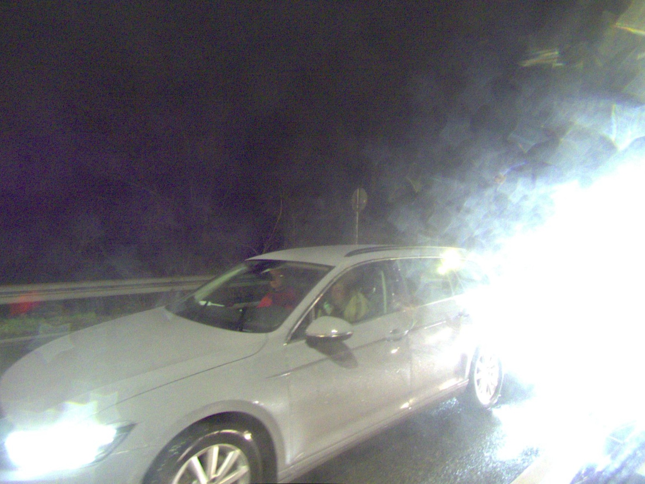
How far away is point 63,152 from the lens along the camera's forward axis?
13577 millimetres

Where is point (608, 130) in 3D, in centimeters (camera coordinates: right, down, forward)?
(2968, -1117, 4366)

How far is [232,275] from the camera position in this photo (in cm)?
347

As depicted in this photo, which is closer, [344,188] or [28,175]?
[28,175]

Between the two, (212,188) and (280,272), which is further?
(212,188)

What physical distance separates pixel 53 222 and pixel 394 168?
1731cm

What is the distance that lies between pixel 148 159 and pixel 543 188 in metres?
27.8

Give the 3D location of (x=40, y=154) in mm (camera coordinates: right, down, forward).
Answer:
(-9551, -2857, 12960)

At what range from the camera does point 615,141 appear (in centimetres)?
4333

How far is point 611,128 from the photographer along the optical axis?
43520 millimetres

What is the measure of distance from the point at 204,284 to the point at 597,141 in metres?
51.6

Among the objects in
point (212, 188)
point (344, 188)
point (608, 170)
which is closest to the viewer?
point (212, 188)

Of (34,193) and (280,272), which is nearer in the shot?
(280,272)

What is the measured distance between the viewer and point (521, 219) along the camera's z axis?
3330 cm

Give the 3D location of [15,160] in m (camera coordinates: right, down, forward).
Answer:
(-10.07, -2.55, 12.47)

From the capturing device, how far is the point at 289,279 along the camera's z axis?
3568mm

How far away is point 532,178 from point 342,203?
16.4m

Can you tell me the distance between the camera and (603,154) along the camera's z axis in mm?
36087

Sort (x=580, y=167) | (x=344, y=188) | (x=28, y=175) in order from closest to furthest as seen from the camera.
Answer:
(x=28, y=175) < (x=344, y=188) < (x=580, y=167)

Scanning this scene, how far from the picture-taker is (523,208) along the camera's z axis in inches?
1223

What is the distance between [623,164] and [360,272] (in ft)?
143

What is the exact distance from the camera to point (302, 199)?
16.4 metres

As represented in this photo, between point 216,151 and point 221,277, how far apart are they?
1389cm
